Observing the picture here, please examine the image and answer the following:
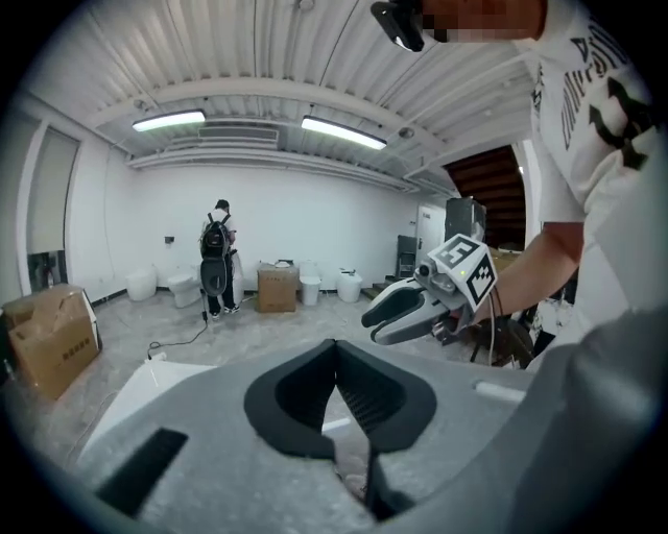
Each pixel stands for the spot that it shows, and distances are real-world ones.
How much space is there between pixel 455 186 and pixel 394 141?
158.8cm

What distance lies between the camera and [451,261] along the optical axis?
184 mm

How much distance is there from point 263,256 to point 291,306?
121.2 cm

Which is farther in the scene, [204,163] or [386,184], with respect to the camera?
[386,184]

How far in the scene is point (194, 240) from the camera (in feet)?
7.95

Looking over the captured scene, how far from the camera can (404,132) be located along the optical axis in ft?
5.04

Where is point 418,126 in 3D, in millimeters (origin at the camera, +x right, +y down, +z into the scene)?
(1222, -2024, 1702)

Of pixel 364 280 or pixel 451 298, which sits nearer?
pixel 451 298

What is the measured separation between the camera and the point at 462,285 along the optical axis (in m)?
0.16

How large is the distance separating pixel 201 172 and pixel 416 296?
3859mm

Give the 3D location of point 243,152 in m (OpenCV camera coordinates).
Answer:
(-1.510, -1.868, 2.085)

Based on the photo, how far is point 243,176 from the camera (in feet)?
8.43

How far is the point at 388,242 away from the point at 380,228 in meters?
0.42

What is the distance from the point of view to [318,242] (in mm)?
3237

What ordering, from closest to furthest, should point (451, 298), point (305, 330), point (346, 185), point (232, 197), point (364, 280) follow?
point (451, 298) < point (305, 330) < point (232, 197) < point (346, 185) < point (364, 280)

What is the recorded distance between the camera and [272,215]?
286.9 cm

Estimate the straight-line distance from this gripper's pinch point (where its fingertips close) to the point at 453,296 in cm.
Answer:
15.5

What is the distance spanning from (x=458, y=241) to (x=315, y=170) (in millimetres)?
3270

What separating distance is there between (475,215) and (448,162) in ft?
3.50

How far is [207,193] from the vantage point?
238.2 centimetres

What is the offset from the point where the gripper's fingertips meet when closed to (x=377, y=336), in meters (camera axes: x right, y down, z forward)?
(0.045, 0.036, 0.072)

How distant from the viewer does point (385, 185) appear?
134.05 inches

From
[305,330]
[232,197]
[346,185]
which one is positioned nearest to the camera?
[305,330]

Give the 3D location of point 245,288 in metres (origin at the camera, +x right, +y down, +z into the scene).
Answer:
(-1.759, 0.474, 2.872)

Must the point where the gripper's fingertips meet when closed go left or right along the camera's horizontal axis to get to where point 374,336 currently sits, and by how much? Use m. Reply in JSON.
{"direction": "right", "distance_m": 0.042}

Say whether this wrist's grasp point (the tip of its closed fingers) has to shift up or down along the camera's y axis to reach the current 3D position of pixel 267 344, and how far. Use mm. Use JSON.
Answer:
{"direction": "down", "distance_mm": 825}
